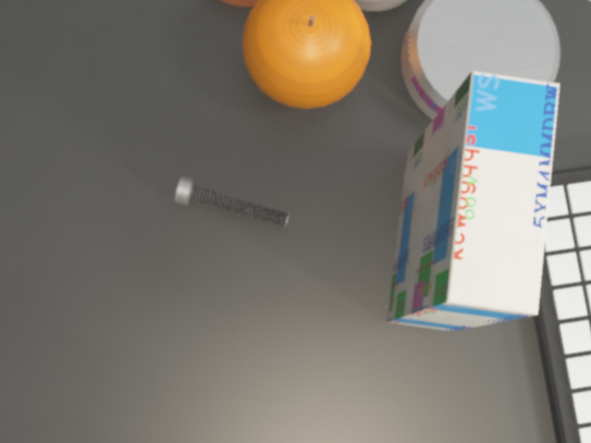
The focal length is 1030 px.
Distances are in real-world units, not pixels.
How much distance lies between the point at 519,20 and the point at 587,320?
170 mm

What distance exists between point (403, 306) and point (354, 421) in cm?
8.2

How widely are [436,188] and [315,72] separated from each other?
10.3cm

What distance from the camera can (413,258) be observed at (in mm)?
512

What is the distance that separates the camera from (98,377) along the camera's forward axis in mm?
559

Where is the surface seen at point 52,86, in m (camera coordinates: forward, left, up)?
(0.581, 0.137, 0.076)

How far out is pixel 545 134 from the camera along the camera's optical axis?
423mm

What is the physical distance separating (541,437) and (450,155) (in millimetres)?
203

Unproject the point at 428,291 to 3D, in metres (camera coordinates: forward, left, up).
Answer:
(0.456, -0.059, -0.031)

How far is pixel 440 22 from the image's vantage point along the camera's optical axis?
22.19 inches

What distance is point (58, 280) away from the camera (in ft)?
1.856

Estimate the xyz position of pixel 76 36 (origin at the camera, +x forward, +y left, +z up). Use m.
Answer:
(0.586, 0.124, 0.105)

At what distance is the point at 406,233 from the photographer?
21.49 inches

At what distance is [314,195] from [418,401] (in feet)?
0.422

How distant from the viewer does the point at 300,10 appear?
0.530 meters

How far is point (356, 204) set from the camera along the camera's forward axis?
58.2cm

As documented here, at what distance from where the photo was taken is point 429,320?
518 mm

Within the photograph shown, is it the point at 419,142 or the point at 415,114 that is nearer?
the point at 419,142

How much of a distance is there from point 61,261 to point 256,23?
6.63 inches
